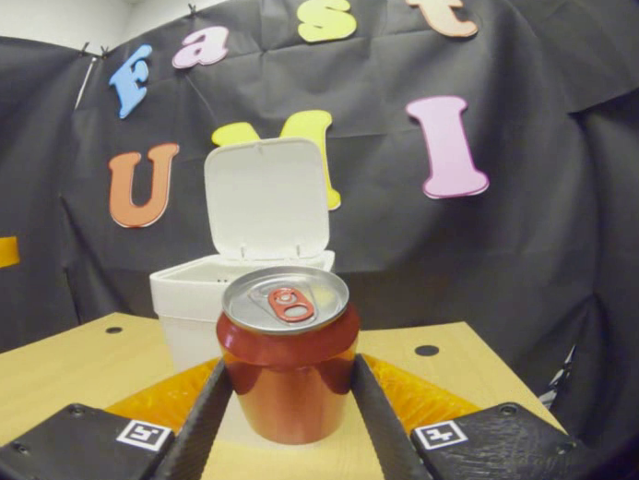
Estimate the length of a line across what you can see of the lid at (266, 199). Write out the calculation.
Actual size ≈ 19.1 cm
Edges: (206, 204), (325, 195)
Size in the image = √((325 - 206)² + (204 - 195)²) = 119 px
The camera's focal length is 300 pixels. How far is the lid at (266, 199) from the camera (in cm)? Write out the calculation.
Distance = focal length · actual size / size in the image = 300 · 19.1 / 119 = 48.2 cm
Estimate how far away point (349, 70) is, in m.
0.707
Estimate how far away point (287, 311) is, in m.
0.111
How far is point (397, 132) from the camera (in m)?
0.668
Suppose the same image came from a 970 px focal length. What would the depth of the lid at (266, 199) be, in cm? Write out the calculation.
Distance = focal length · actual size / size in the image = 970 · 19.1 / 119 = 155.7 cm
